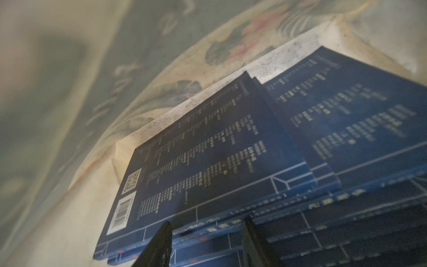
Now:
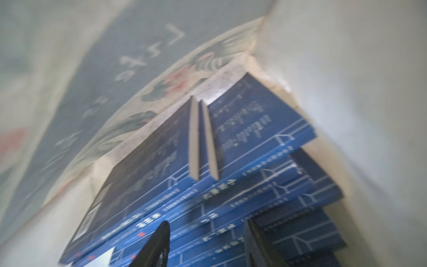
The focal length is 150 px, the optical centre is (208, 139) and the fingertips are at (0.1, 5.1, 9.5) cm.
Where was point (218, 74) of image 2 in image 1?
[287, 44]
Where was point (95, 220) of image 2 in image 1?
[137, 212]
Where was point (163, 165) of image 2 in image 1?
[244, 158]
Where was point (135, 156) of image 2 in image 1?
[172, 139]
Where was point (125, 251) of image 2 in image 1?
[180, 254]
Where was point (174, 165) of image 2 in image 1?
[269, 161]
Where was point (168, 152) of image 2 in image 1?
[244, 141]
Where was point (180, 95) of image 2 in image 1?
[236, 66]
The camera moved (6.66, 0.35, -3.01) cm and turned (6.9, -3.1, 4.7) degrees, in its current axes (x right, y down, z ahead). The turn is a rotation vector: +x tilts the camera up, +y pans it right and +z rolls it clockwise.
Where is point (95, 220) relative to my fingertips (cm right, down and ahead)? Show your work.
Match in image 1: (137, 212)
Lens distortion: small
With the camera's turn undone = (137, 212) rotated by (-6.9, 3.1, -4.7) degrees = (149, 239)
Disparity in x = 149 - 95 = 54 px
Pixels from centre = 149 - 208 = -59 px
Depth = (focal length * move right - pixels from centre * move ahead) / disparity = (150 * 6.66 - (-59) * (-3.01)) / 54 = (999 - 177.59) / 54 = 821.41 / 54 = 15.2 cm
Right of the camera: about -11.5 cm
Down from the camera: about 7.7 cm
Offset = (right, down, depth) - fingertips = (-11.5, 7.7, 15.2) - (0.1, 5.1, 9.5) = (-11.6, 2.6, 5.7) cm
Is that point where the fingertips would close? no
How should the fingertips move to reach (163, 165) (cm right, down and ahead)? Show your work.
Match in image 1: (244, 158)
Lens distortion: small
With the camera's turn undone = (244, 158) rotated by (-6.9, 3.1, -4.7) degrees = (256, 174)
Disparity in x = 256 - 163 = 93 px
Pixels from centre = 256 - 208 = 48 px
Depth = (focal length * move right - pixels from centre * move ahead) / disparity = (150 * 6.66 - 48 * (-3.01)) / 93 = (999 - (-144.48)) / 93 = 1143.48 / 93 = 12.3 cm
Right of the camera = (x - centre x) * depth / focal length = (163 - 208) * 12.3 / 150 = -3.7 cm
Down from the camera = (y - centre y) * depth / focal length = (165 - 139) * 12.3 / 150 = 2.1 cm
Offset = (right, down, depth) - fingertips = (-3.7, 2.1, 12.3) - (0.1, 5.1, 9.5) = (-3.8, -3.0, 2.8) cm
Is that point where the fingertips would close? no
